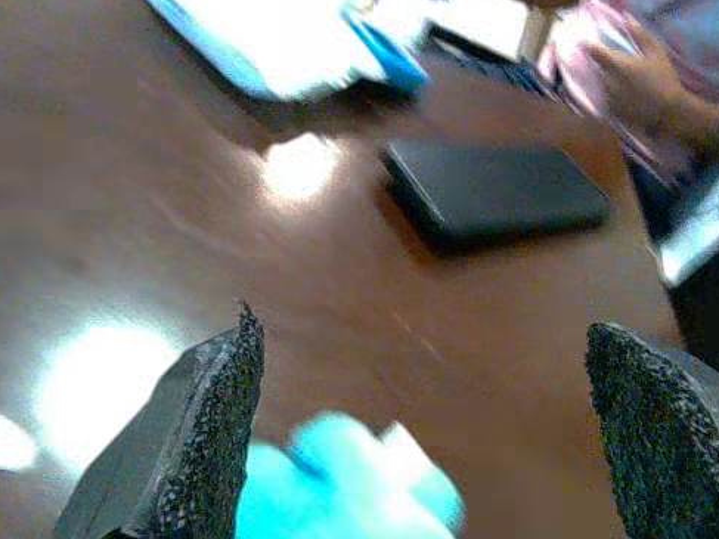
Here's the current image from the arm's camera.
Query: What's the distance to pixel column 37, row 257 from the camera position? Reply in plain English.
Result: Pixel column 37, row 257 is at a depth of 0.233m.
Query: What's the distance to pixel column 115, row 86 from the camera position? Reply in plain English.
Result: Pixel column 115, row 86 is at a depth of 0.336m.
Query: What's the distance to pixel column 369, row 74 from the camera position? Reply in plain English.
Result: Pixel column 369, row 74 is at a depth of 0.387m.
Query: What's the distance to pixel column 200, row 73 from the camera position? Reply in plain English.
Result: Pixel column 200, row 73 is at a depth of 0.372m.
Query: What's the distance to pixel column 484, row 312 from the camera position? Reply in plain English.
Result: Pixel column 484, row 312 is at a depth of 0.295m.
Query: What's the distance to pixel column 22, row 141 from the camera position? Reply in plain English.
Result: Pixel column 22, row 141 is at a depth of 0.281m.
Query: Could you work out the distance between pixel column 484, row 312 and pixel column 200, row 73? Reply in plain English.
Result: A straight line from pixel column 484, row 312 to pixel column 200, row 73 would be 0.228m long.
